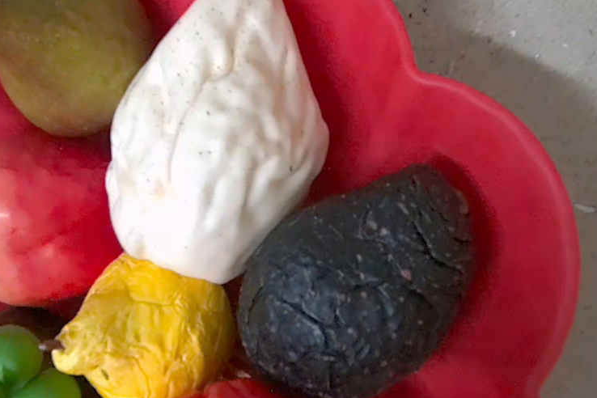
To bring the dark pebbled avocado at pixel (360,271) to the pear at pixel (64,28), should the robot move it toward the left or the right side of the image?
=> Left
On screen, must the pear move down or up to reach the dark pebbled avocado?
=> Down
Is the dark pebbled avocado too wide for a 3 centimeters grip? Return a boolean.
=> True
